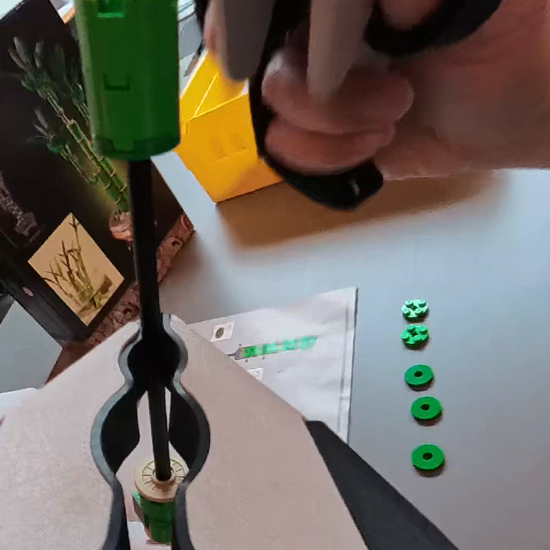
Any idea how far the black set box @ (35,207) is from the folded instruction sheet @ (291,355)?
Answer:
The distance separating the black set box @ (35,207) and the folded instruction sheet @ (291,355) is roughly 25.3 cm.
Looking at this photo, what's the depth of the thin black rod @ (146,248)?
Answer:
Measured from the camera, the thin black rod @ (146,248) is 11.3 cm away.
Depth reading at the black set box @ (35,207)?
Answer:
As far as I can tell, the black set box @ (35,207) is 43.7 cm from the camera.
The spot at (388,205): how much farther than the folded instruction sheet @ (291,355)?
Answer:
The offset in depth of the spot at (388,205) relative to the folded instruction sheet @ (291,355) is 9.5 cm.
